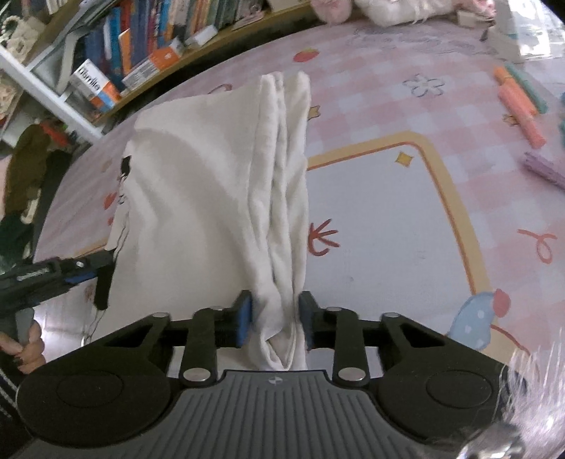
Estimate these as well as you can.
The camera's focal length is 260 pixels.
The camera is separated from the spot at pixel (292,293) by fifteen centimetres.
The camera is separated from the spot at pixel (430,260) by fourteen centimetres.
The depth at the spot at pixel (110,100) is forty-seven centimetres.
